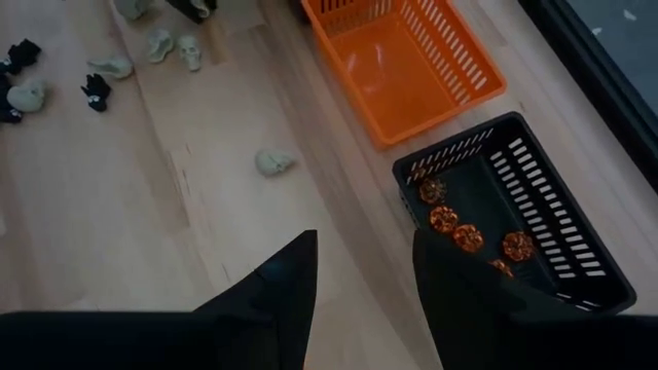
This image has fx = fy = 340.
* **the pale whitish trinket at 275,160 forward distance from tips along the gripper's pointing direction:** 18 cm
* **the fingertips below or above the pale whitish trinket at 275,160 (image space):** Below
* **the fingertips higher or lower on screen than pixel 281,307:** Higher
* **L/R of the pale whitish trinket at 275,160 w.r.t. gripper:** Left
